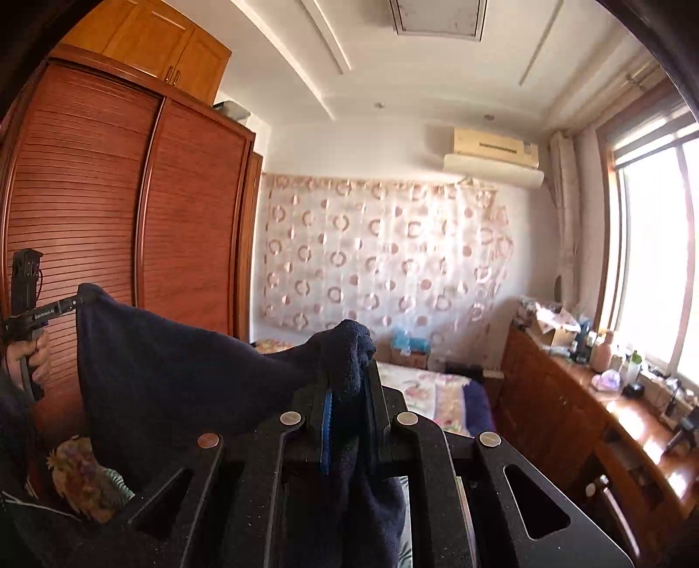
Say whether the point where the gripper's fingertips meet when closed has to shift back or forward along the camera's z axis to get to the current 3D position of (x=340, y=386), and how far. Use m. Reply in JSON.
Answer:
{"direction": "back", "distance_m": 0.032}

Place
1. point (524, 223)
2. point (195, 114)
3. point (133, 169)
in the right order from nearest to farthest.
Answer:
1. point (133, 169)
2. point (195, 114)
3. point (524, 223)

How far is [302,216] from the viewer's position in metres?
2.327

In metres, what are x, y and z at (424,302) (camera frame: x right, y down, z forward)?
(0.639, 0.025, 2.168)

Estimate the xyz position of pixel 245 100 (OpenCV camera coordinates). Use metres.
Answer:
(-0.887, -1.744, 1.778)

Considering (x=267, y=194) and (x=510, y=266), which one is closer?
(x=510, y=266)

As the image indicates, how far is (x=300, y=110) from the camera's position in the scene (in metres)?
2.001

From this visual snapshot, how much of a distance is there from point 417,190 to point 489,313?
1176 mm

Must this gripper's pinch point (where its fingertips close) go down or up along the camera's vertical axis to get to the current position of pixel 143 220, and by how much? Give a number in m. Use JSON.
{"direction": "up", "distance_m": 0.356}

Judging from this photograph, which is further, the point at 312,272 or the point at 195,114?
the point at 312,272

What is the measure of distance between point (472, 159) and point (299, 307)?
6.323ft

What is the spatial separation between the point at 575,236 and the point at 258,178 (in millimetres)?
2760

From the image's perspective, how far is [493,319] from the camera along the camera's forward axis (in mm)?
2014

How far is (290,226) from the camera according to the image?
2367 millimetres

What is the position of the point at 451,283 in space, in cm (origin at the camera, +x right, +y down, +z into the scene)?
(84.1, -13.0, 208.1)

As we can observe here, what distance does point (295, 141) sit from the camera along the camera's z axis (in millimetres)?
2259

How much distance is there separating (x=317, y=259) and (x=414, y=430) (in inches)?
91.45

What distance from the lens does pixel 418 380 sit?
145.2 cm

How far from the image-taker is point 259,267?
2501mm

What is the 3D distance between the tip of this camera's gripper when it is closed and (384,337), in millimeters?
2199

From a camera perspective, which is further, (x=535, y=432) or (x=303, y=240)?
(x=303, y=240)

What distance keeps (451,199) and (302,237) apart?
4.371 ft

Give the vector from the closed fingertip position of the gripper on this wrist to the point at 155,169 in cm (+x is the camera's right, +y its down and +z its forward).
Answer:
(-80.0, -57.9, 69.4)

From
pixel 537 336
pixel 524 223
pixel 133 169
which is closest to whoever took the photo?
pixel 133 169

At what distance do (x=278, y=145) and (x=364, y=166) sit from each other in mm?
924

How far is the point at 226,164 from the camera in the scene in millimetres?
1261

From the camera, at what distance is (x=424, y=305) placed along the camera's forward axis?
2.172 m
